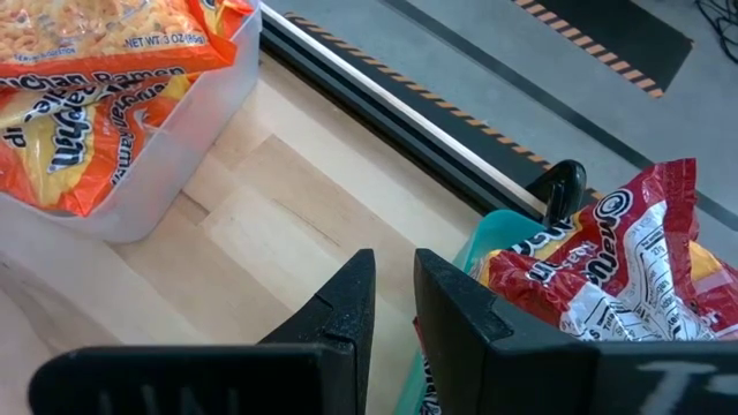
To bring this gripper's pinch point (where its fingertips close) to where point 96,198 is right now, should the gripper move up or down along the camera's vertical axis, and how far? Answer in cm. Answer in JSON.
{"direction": "up", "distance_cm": 2.3}

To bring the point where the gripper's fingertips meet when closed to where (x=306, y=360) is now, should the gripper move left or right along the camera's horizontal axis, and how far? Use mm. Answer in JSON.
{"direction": "left", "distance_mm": 16}

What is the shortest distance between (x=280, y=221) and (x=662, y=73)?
1.98m

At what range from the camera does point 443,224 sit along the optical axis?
0.27 metres

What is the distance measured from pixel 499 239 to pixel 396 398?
0.11m

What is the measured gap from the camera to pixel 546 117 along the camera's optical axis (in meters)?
1.41

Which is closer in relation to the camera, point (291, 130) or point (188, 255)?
point (188, 255)

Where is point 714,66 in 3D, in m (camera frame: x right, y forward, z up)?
(1.544, 1.663, 0.629)

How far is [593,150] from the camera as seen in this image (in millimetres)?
1381

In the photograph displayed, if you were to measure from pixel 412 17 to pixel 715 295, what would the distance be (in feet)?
5.22

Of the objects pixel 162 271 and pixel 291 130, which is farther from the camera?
pixel 291 130

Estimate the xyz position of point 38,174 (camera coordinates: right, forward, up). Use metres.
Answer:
(-0.160, 0.181, 0.016)

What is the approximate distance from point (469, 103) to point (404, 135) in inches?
47.34

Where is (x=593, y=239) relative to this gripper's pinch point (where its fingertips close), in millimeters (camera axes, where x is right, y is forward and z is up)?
(76, 35, 6)

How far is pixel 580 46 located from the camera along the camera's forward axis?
1.60 m

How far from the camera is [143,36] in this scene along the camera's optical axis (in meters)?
0.20

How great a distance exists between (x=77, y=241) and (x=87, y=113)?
8.7 centimetres

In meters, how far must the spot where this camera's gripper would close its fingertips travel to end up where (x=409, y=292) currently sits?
0.15

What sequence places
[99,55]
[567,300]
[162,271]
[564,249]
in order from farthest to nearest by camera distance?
[162,271] > [99,55] > [564,249] > [567,300]

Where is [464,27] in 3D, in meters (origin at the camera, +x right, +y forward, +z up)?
(0.395, 1.545, 0.743)

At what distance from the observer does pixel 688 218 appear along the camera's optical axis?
0.14 metres

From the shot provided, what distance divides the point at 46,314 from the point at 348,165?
0.21 m

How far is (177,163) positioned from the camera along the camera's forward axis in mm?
237

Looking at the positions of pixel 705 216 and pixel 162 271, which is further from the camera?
pixel 705 216

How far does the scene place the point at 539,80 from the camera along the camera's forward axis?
1484mm

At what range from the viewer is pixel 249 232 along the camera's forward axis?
0.822ft

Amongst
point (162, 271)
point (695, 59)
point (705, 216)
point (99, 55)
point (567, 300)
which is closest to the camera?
point (567, 300)
